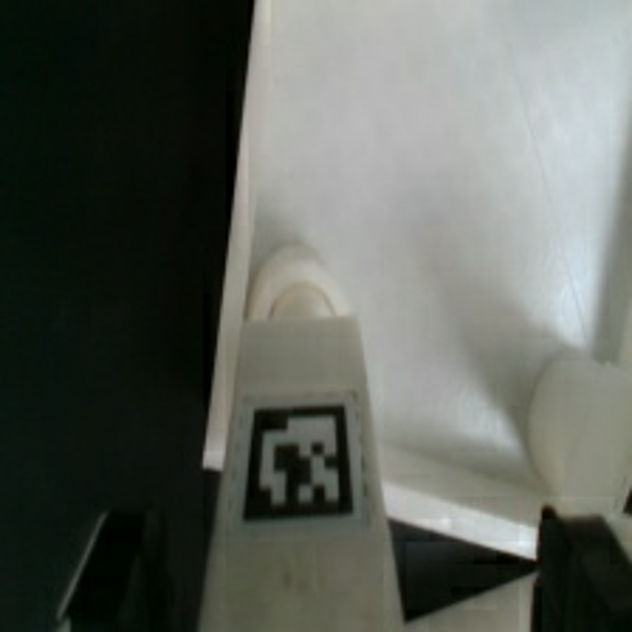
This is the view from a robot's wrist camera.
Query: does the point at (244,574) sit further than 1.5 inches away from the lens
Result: yes
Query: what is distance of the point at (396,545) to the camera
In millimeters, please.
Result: 181 millimeters
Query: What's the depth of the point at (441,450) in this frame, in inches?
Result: 6.9 inches
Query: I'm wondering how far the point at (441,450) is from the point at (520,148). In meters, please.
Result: 0.071 meters
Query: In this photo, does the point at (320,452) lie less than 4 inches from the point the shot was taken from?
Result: yes
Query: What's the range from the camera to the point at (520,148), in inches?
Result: 6.6 inches
